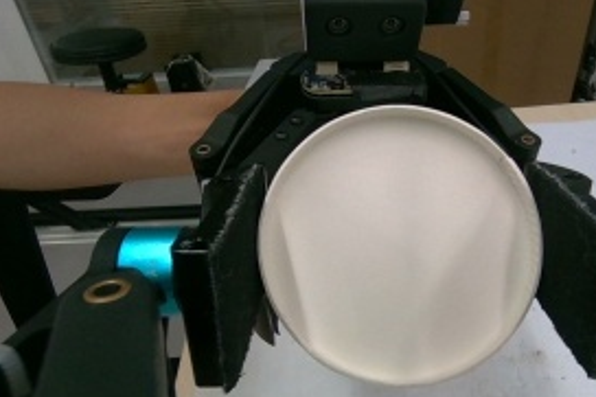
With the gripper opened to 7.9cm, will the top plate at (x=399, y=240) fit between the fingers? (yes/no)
Yes
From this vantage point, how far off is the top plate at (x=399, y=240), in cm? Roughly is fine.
9cm
